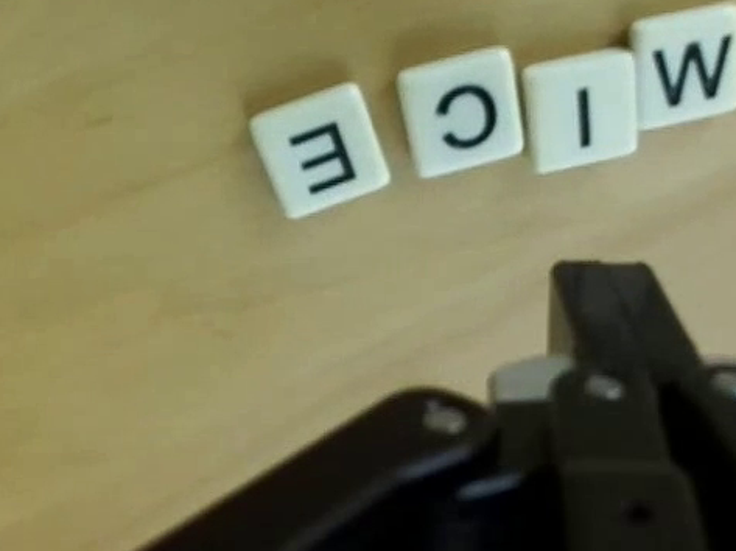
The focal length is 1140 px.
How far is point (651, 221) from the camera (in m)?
0.208
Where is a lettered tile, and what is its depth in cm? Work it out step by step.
Position in the image: (316, 142)
Opposite edges: (267, 169), (374, 132)
Apparent span = √((374 − 267)² + (169 − 132)²) = 113 px
True span ≈ 1.8 cm
Distance from the camera = focal length × true span ÷ apparent span = 1140 × 1.8 ÷ 113 = 18.2 cm
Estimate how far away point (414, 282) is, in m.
0.204
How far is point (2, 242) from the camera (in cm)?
18.3
